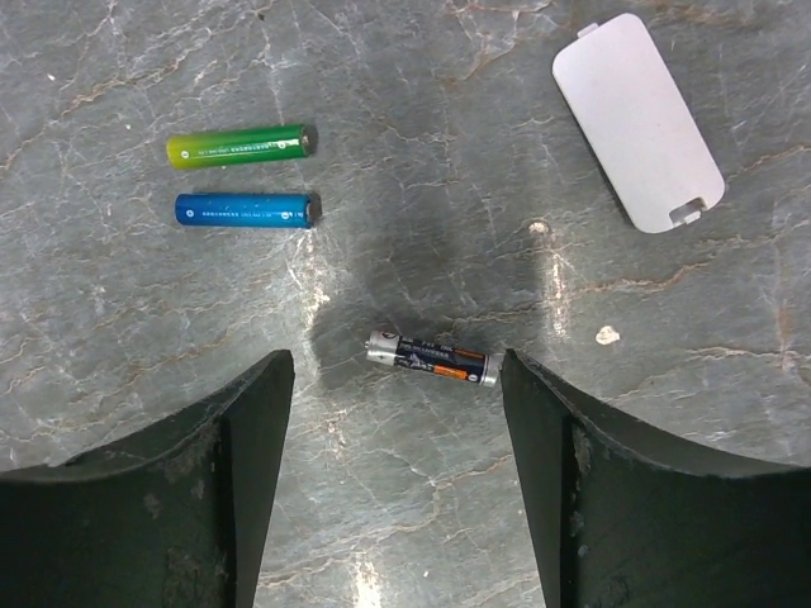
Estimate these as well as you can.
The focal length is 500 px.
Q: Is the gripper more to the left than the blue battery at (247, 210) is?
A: no
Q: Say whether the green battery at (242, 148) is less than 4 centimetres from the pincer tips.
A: no
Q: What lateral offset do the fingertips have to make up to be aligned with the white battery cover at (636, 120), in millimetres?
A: 70 millimetres to the right.
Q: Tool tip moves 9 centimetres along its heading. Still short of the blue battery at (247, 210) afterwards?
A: no
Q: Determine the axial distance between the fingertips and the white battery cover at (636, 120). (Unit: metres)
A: About 0.05 metres along the axis.
